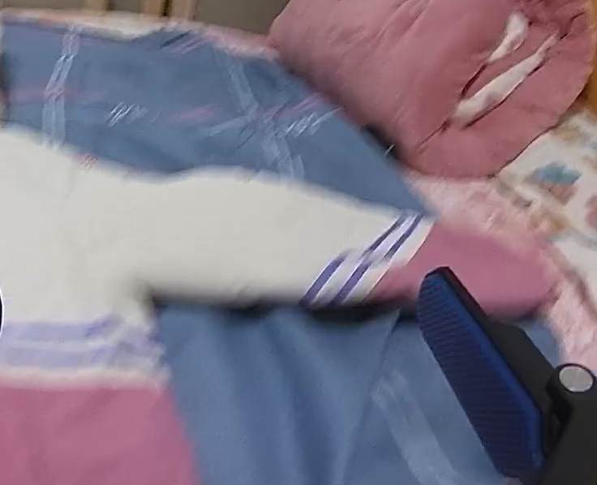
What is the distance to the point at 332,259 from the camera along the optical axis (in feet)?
1.321

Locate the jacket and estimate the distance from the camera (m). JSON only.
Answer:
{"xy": [27, 189], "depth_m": 0.411}

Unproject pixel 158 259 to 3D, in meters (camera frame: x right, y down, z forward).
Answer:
(-0.104, 0.014, 0.365)

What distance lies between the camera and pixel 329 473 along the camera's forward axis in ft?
0.943

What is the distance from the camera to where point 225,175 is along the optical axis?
0.484 meters

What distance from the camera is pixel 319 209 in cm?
49.1

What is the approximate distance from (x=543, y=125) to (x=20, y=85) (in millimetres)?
895

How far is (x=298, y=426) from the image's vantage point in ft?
1.047

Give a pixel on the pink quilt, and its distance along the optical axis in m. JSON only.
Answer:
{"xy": [448, 10], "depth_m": 0.762}

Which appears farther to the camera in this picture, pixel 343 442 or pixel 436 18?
pixel 436 18

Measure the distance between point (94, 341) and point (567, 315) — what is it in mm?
482

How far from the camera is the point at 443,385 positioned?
15.03 inches

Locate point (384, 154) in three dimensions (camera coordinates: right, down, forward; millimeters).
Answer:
(123, -121, 700)

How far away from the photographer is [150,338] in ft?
1.058

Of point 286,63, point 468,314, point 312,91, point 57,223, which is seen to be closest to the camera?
point 468,314

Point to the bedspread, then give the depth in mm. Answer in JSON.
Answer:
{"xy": [302, 416], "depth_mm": 324}

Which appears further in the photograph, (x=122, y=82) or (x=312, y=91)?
(x=312, y=91)

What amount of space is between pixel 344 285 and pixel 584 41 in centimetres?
84.2

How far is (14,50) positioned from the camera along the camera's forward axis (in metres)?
0.714

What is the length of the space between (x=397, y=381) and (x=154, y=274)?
0.199 m
